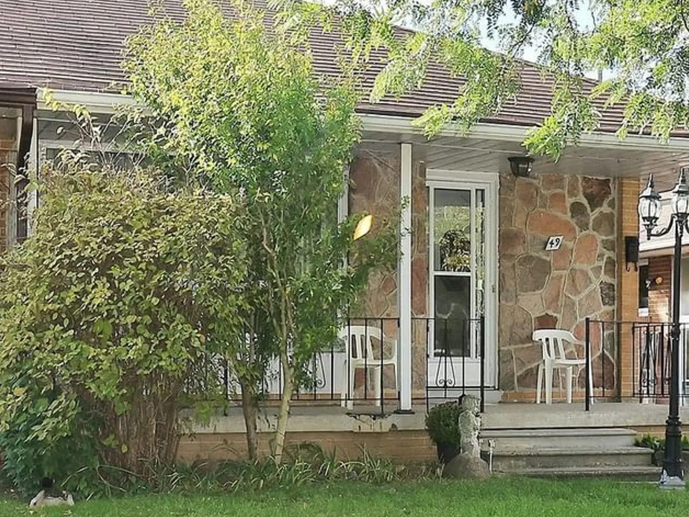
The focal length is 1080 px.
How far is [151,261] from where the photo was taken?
7.94 m

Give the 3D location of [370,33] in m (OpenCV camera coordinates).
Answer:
(0.17, -1.36, 6.55)

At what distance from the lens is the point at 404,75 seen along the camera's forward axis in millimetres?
6823

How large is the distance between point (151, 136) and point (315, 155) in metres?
1.60

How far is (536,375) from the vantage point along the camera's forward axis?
467 inches

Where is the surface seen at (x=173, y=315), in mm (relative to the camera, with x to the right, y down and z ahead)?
(-1236, 418, 7992)

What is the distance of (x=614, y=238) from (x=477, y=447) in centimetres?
402

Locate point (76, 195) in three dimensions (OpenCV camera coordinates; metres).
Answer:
(-1.97, -0.46, 8.20)

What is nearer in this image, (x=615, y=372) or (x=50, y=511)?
(x=50, y=511)

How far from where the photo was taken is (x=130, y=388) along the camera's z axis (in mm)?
8288

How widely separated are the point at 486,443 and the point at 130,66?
14.5 feet

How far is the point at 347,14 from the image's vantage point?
260 inches

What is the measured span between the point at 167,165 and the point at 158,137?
0.24 meters

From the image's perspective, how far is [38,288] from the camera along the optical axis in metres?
7.90

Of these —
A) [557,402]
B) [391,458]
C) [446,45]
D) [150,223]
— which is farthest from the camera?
[557,402]

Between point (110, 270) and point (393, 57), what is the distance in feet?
8.93

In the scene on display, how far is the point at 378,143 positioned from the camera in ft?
35.1

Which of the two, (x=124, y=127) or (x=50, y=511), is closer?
(x=50, y=511)

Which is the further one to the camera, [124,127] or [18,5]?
[18,5]

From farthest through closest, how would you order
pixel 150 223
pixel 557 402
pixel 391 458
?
1. pixel 557 402
2. pixel 391 458
3. pixel 150 223

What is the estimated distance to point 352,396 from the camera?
10650 millimetres

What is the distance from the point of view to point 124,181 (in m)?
8.34

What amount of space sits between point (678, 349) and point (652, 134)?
2052 millimetres
